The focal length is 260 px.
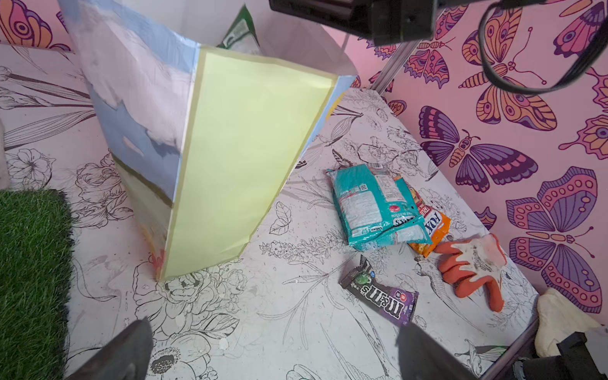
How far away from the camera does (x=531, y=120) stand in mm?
695

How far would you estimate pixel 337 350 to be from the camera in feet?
1.184

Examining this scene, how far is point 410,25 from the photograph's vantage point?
0.125 meters

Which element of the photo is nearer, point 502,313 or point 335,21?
point 335,21

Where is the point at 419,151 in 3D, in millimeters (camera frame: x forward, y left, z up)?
(827, -338, 109)

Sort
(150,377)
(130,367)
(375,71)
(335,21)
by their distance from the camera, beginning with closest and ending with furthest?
(130,367), (335,21), (150,377), (375,71)

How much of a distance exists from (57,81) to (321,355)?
57.2cm

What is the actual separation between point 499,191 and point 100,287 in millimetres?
896

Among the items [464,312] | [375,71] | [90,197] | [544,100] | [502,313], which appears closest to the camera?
[90,197]

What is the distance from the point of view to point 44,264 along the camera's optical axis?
24.5 cm

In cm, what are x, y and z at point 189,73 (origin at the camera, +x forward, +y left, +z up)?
(13.6, 6.3, 6.0)

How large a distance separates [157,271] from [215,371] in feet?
0.405

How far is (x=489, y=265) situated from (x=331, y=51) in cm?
58.2

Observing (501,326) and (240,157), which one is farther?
(501,326)

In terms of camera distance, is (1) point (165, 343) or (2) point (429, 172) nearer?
(1) point (165, 343)

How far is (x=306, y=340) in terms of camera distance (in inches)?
13.69

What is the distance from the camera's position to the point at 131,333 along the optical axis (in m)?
0.078

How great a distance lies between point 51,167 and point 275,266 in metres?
0.332

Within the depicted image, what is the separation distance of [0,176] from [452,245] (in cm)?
74.1

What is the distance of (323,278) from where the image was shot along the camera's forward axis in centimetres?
41.5

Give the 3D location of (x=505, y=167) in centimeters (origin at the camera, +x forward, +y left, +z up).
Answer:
(74.3, -51.5, 5.4)

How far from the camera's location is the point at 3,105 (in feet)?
1.049

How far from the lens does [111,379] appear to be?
0.219 feet
